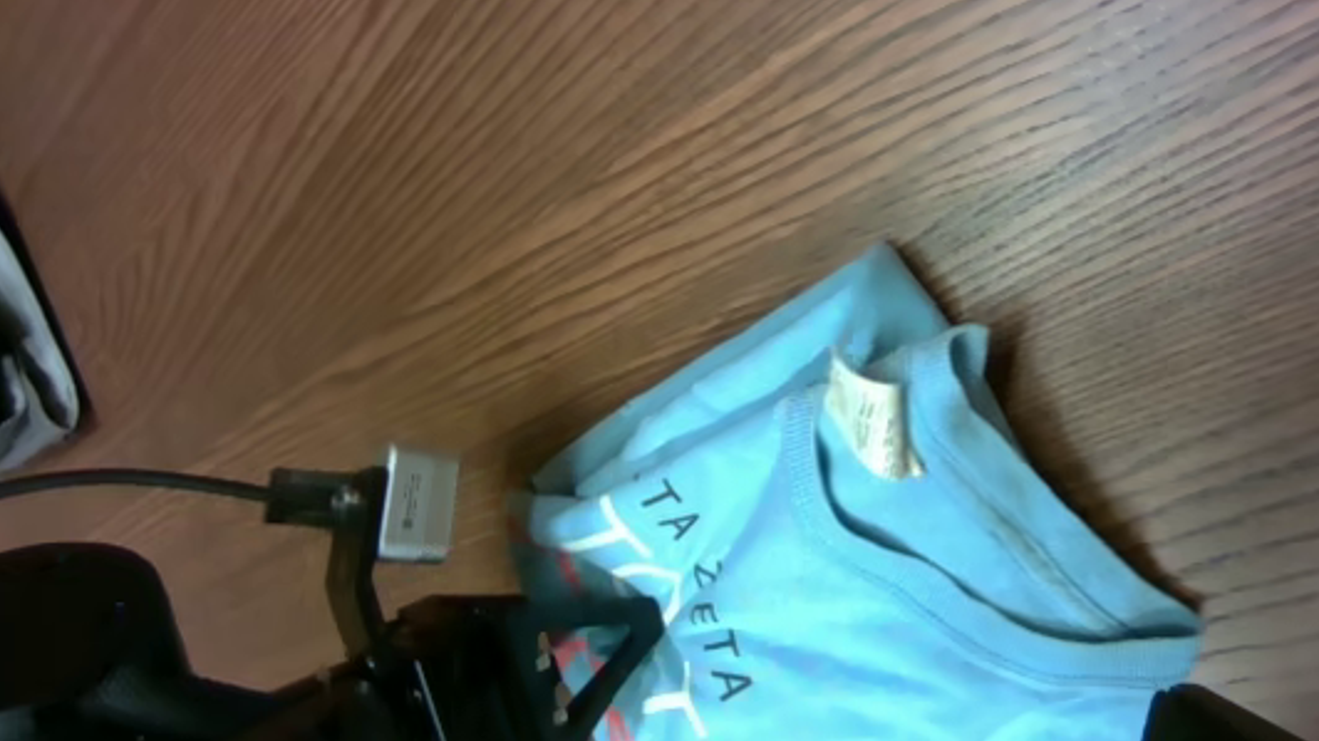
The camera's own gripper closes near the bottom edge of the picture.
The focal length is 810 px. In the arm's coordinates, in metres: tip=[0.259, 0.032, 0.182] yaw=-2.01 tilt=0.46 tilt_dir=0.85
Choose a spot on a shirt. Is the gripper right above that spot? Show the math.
Shirt: pixel (923, 583)
Where the gripper would land: (1025, 380)
Offset right in the picture ≈ -0.021 m
Offset up in the picture ≈ -0.062 m
Picture right, in the arm's axes = (cos(yaw), sin(yaw)) = (cos(-2.01), sin(-2.01)) = (-0.425, -0.905)
Picture up, in the arm's axes = (-sin(yaw), cos(yaw)) = (0.905, -0.425)
Move = offset right × picture right + offset up × picture up = -0.021 × (-0.425, -0.905) + (-0.062) × (0.905, -0.425) = (-0.047, 0.045) m
New position = tip + move = (0.259, 0.032) + (-0.047, 0.045) = (0.212, 0.077) m
Distance to move = √((-0.047)² + 0.045²) = 0.065 m
Lined up (within 0.02 m)? 0.065 ≥ 0.02, so no
